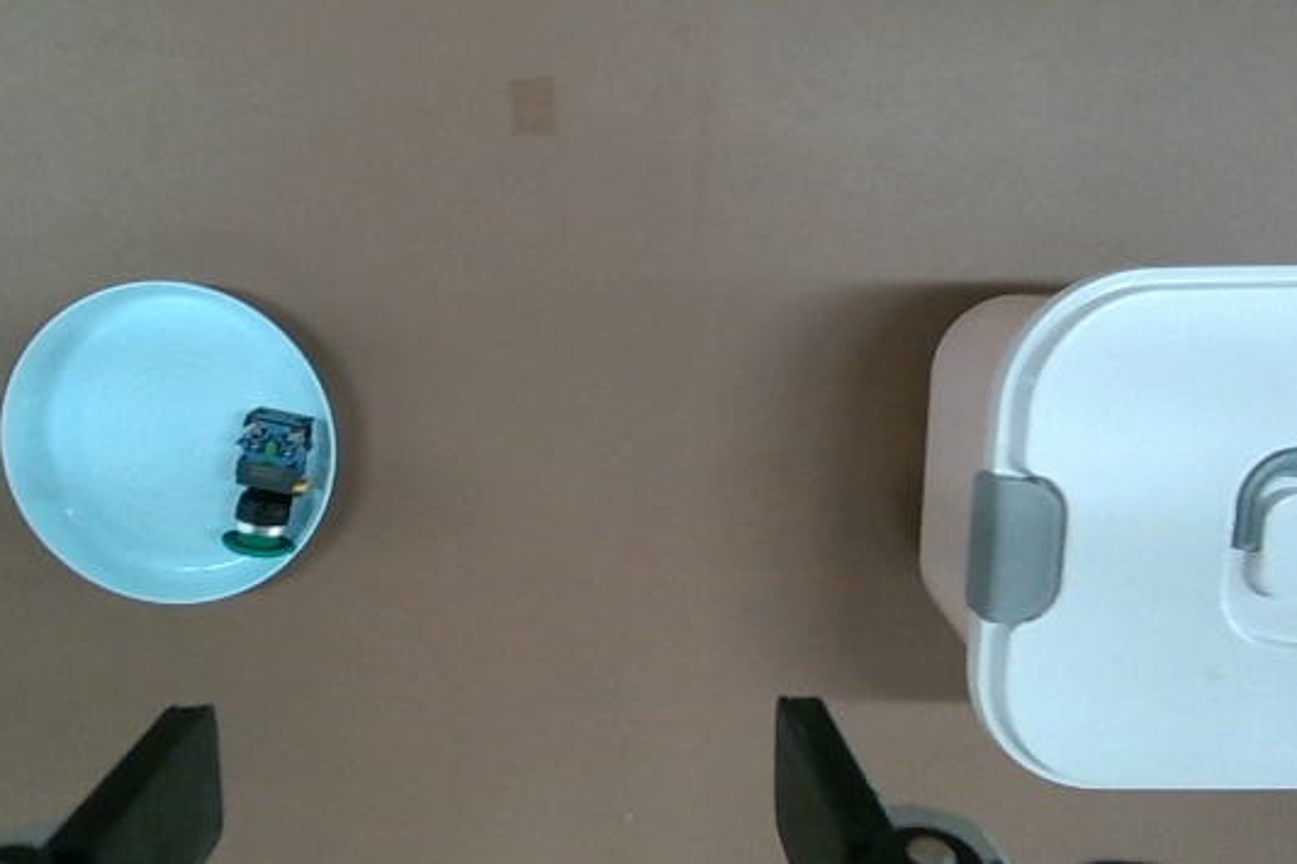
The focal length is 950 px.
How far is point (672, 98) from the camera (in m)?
0.52
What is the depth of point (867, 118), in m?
0.52
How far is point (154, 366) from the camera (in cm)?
53.2
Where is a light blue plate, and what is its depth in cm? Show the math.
Position in the image: (130, 393)
Edge pixels: (3, 442), (334, 442)
Apparent size = 334 - 3 = 331 px
Actual size ≈ 18.4 cm
Distance = focal length * actual size / apparent size = 950 * 18.4 / 331 = 52.8 cm
